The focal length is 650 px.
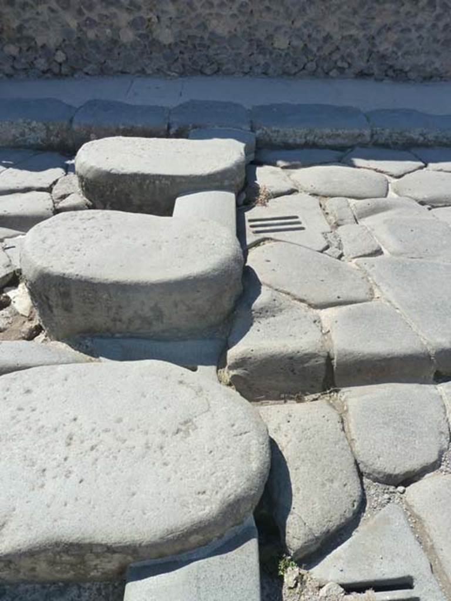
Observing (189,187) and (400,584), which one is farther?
(189,187)

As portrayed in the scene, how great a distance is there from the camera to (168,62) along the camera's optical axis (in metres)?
4.42

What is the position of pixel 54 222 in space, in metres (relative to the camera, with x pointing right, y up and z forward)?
(-0.67, 0.31, 2.56)

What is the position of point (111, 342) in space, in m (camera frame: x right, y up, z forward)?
(-0.40, -0.15, 2.27)

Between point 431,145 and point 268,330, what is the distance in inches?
86.8

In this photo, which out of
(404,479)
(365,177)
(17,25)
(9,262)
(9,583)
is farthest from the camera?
(17,25)

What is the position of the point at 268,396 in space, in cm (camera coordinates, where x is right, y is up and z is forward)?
(14, -32, 218)

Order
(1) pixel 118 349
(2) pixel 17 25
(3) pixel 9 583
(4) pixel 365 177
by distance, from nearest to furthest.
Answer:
1. (3) pixel 9 583
2. (1) pixel 118 349
3. (4) pixel 365 177
4. (2) pixel 17 25

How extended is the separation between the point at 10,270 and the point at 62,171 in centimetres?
102

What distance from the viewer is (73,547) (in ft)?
4.97

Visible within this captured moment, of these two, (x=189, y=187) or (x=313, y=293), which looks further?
(x=189, y=187)

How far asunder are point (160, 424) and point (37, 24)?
345cm

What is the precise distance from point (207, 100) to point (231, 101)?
15 cm

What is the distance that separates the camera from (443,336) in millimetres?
2273

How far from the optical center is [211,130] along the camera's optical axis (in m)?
3.72

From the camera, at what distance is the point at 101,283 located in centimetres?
219

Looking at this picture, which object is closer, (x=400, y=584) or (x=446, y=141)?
(x=400, y=584)

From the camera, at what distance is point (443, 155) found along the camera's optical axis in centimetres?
380

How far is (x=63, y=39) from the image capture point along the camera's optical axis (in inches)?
170

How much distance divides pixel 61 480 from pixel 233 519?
0.44 m

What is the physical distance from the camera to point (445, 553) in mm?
1677

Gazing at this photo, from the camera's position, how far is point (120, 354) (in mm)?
2232

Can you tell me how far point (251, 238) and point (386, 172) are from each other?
1.14 m
